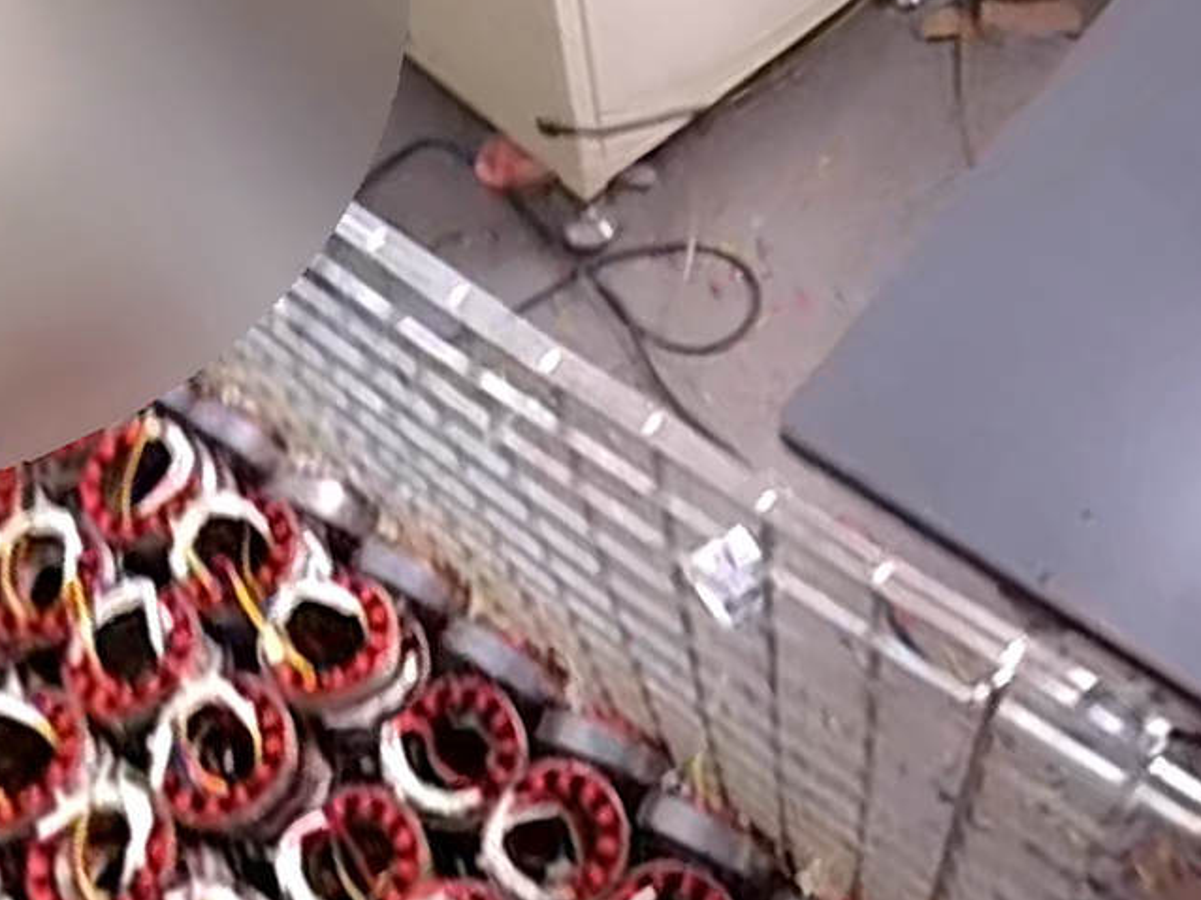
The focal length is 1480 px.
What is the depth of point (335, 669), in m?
0.939
